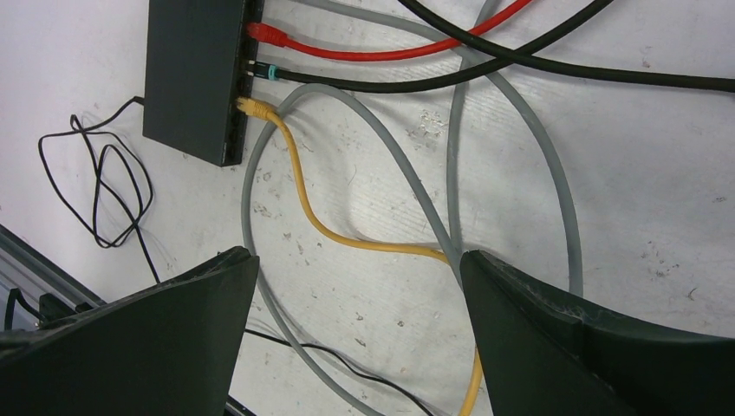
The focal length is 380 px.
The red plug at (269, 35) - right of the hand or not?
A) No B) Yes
A) No

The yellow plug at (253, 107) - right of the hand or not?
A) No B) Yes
A) No

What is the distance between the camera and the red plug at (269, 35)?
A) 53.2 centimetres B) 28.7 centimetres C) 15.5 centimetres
B) 28.7 centimetres

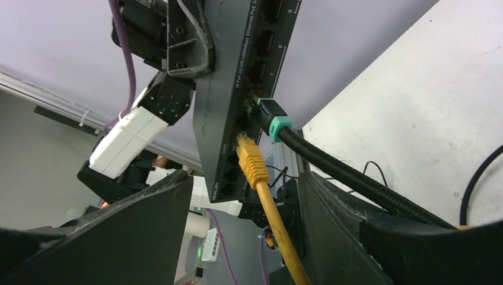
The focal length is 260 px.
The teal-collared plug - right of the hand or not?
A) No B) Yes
B) Yes

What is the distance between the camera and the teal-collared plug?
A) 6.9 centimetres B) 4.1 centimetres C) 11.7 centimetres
C) 11.7 centimetres

